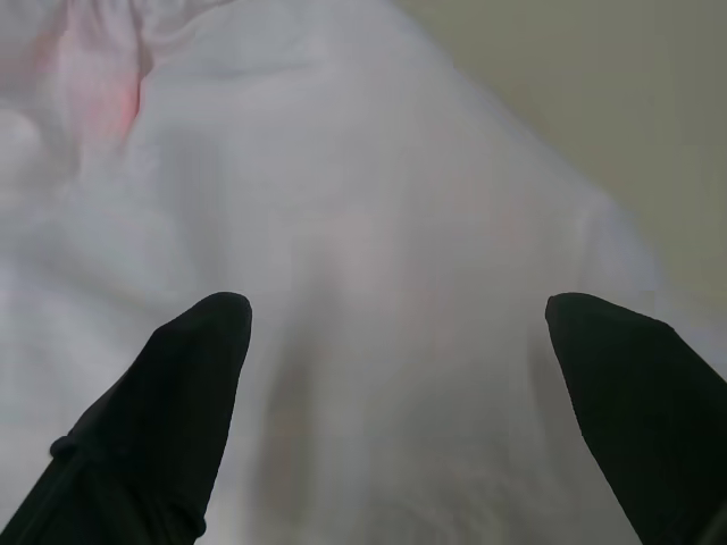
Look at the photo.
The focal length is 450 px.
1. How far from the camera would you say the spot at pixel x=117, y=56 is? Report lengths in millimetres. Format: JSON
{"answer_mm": 237}
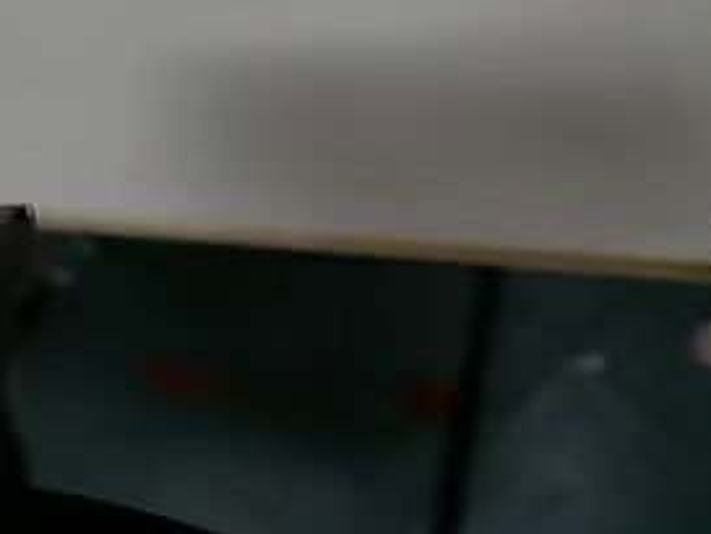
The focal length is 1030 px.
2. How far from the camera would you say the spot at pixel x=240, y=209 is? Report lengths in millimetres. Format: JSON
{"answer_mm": 142}
